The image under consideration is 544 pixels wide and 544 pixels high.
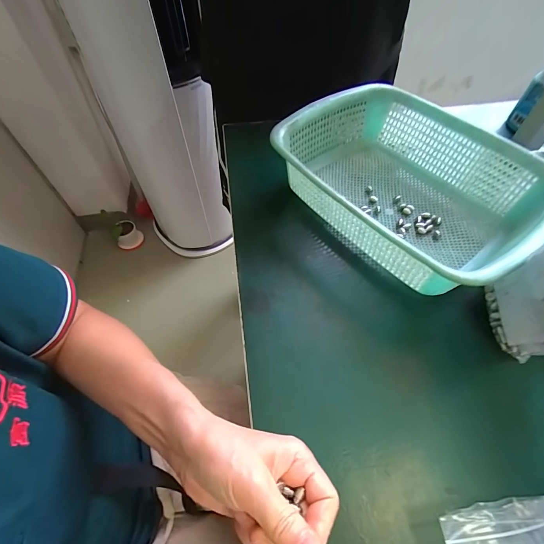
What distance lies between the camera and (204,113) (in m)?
0.871

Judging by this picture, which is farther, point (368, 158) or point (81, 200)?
point (81, 200)

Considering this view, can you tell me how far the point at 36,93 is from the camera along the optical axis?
30.92 inches

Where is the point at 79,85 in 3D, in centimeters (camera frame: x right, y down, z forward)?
(-57.5, -55.1, 92.6)

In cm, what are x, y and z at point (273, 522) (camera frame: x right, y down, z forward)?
(0.0, 14.1, 15.6)

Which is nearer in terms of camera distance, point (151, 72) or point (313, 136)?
point (313, 136)

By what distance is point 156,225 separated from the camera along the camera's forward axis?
4.285 feet

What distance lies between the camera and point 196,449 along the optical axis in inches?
7.25

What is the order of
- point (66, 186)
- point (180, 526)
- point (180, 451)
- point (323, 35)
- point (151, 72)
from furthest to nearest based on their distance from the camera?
point (66, 186), point (151, 72), point (323, 35), point (180, 526), point (180, 451)

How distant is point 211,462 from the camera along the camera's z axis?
0.577 ft

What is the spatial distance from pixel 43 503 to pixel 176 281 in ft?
3.816

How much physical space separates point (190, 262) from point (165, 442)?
1148mm

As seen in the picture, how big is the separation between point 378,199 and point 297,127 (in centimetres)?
14.3

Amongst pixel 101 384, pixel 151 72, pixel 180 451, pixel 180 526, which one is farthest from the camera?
pixel 151 72

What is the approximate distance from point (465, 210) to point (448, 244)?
0.218 ft

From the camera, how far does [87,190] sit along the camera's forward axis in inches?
44.28

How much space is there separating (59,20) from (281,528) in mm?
1157

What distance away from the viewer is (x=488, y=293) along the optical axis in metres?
0.306

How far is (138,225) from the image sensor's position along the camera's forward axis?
4.411 feet

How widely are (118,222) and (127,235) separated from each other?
0.204 ft

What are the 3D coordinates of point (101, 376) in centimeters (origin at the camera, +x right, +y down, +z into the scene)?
(-15.3, 9.5, 25.9)

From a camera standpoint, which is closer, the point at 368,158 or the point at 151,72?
the point at 368,158

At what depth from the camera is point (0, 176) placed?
993 mm
